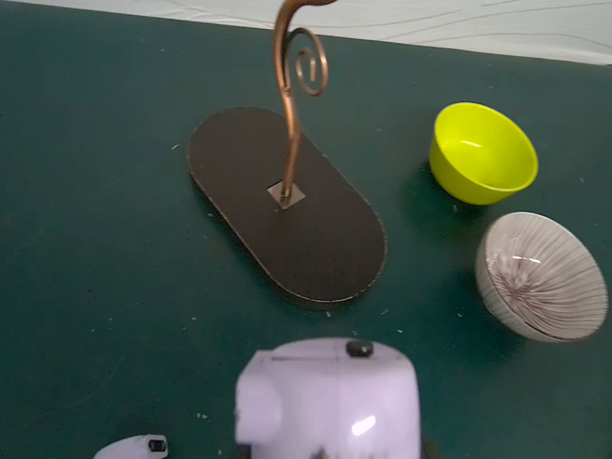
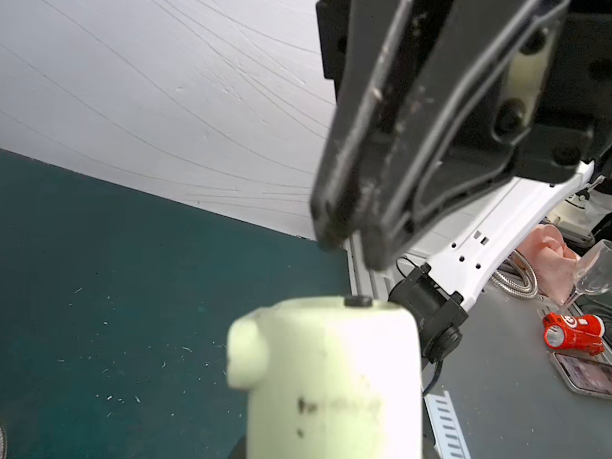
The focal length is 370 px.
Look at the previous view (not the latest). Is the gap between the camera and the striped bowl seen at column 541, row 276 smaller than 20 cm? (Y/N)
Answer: N
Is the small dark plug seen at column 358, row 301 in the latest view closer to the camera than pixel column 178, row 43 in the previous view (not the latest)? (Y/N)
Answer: Y
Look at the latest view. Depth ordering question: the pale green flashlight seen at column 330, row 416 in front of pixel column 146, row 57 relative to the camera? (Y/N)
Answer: Y
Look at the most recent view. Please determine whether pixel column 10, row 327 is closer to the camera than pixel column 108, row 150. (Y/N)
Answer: Y
